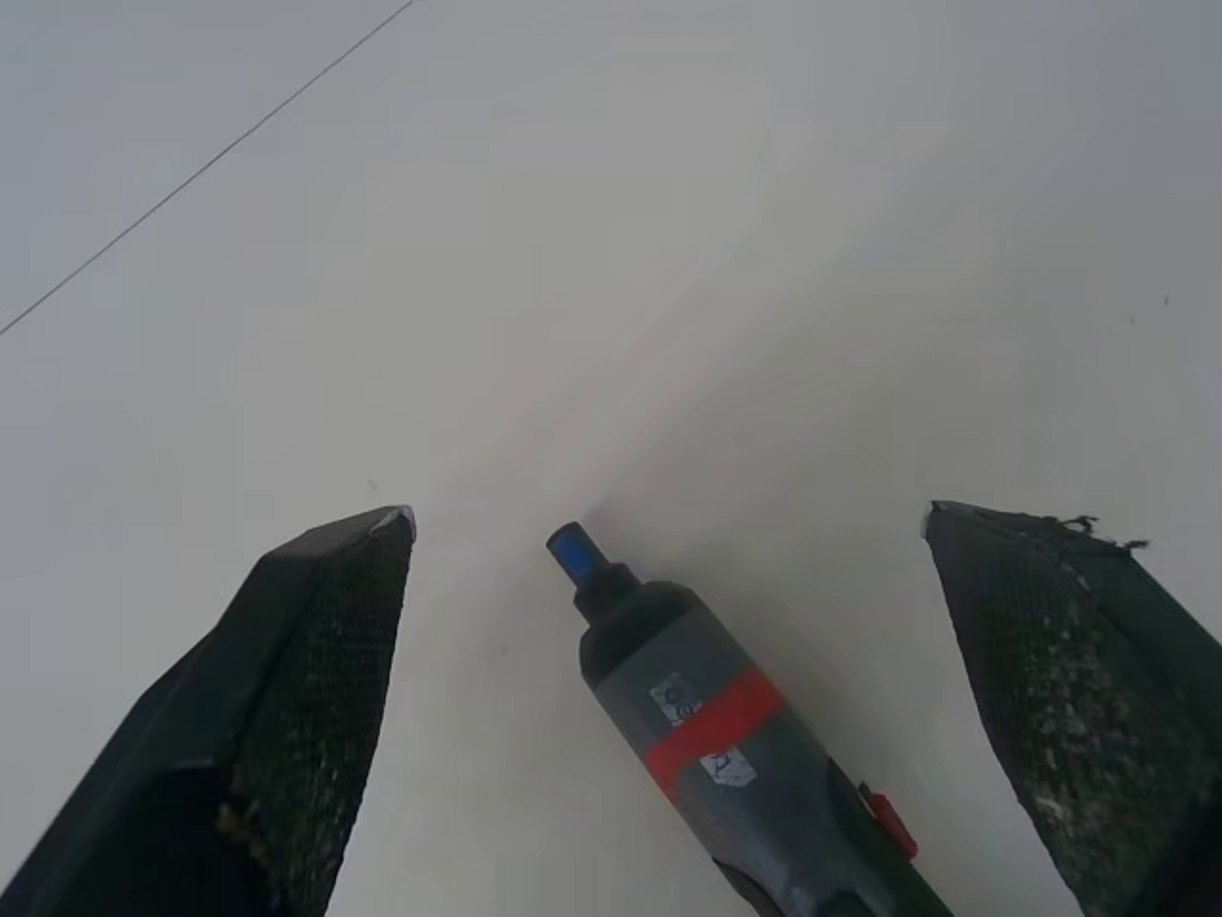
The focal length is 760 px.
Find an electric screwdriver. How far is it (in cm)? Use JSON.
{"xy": [804, 841], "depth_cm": 14.0}
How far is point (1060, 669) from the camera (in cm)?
7.2
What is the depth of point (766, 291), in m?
0.206
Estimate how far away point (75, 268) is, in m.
0.259
